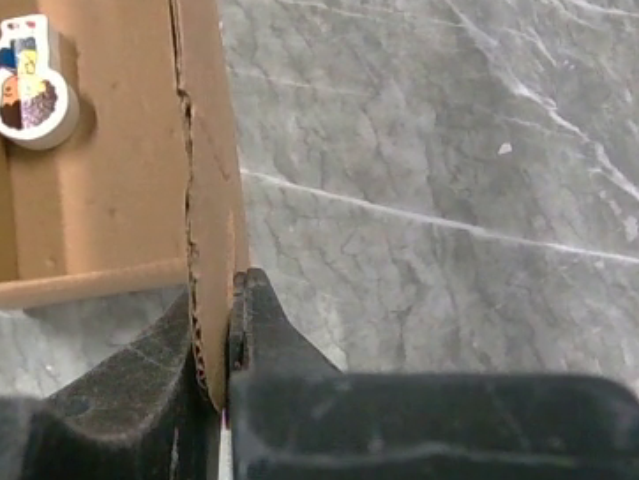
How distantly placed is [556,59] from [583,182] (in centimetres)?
5.0

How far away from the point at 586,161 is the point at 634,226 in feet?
0.097

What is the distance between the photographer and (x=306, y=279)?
263 millimetres

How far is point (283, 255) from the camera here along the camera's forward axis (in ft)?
0.867

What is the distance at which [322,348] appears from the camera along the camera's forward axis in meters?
0.260

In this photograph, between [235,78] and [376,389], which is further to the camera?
[235,78]

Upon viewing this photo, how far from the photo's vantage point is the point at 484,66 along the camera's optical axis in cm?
27.6

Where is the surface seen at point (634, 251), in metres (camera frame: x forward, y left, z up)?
(0.268, -0.116, -0.004)

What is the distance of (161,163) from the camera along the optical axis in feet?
0.876

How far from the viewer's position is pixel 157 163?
26.7 centimetres

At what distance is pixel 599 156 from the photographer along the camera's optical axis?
27.2 centimetres

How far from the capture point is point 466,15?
278 millimetres

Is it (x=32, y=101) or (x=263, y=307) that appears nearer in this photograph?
(x=263, y=307)

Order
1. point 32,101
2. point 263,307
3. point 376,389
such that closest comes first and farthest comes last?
point 376,389 < point 263,307 < point 32,101

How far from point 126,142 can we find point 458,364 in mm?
152

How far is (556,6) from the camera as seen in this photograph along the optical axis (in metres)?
0.280

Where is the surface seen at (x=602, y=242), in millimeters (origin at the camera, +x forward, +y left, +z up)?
(268, -105, -1)

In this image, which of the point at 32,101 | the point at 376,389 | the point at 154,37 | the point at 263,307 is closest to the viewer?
the point at 376,389

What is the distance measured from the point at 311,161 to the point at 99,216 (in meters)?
0.085

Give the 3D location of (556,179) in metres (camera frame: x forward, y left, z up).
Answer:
(0.271, -0.090, 0.024)

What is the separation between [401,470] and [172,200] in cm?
23.9

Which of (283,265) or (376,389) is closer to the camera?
(376,389)

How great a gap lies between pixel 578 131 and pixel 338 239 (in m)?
0.102
